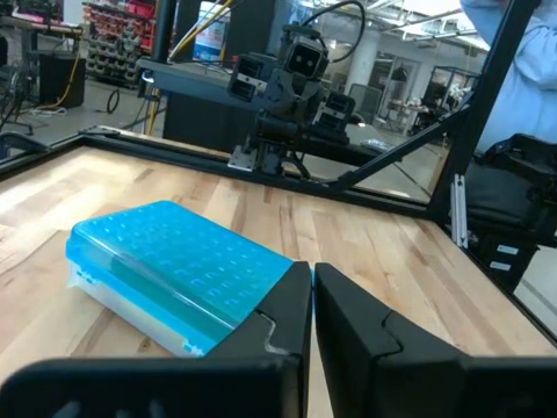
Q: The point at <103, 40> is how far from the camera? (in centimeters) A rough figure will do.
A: 421 cm.
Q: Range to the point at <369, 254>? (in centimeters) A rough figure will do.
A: 55 cm.
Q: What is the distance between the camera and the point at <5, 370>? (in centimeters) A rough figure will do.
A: 25 cm.
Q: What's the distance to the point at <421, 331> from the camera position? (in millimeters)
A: 66 mm.
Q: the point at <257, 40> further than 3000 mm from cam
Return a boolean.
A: False
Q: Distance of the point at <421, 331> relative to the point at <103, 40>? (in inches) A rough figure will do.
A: 196 in.
